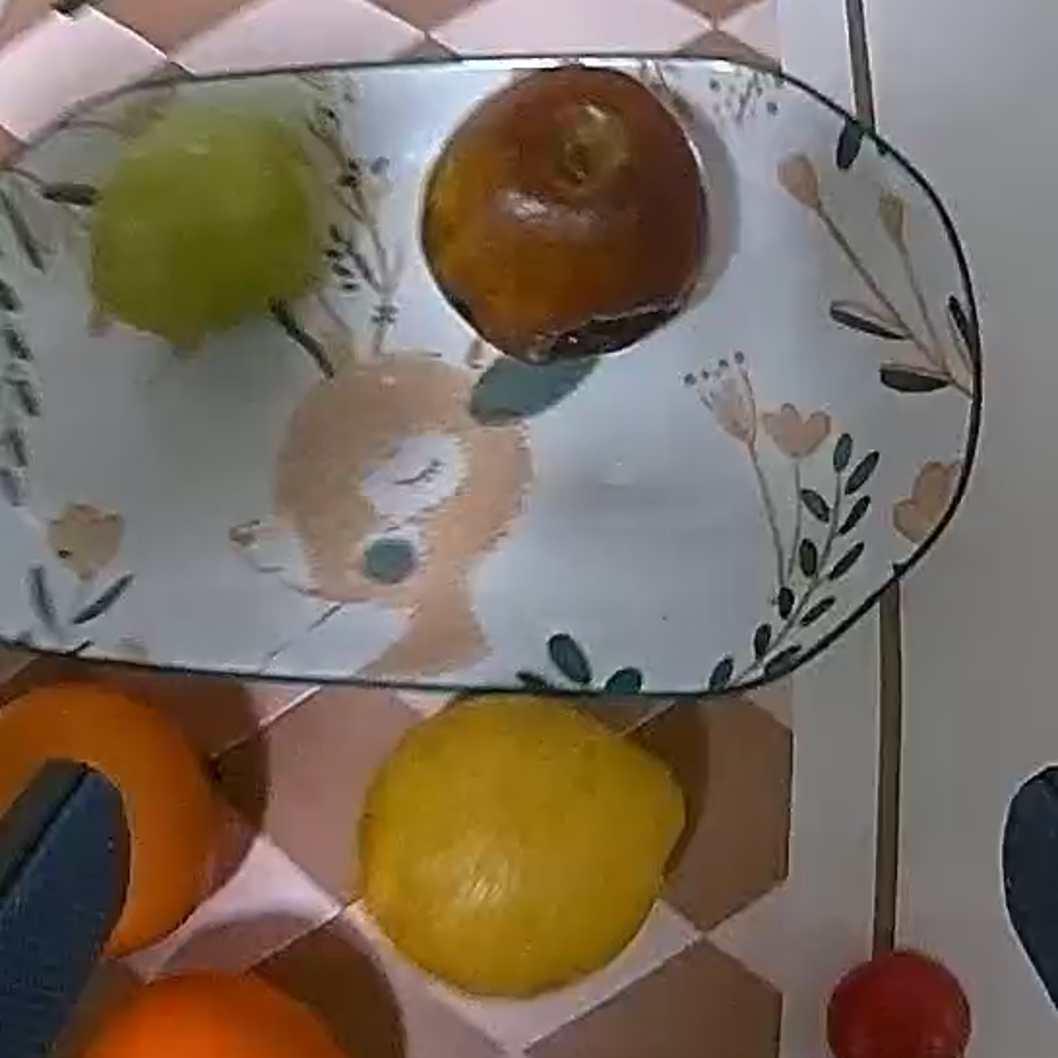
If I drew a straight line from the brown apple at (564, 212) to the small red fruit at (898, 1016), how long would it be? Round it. around 7 in
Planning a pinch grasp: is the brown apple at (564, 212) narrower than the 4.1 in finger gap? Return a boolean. true
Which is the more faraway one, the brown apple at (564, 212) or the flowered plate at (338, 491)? the flowered plate
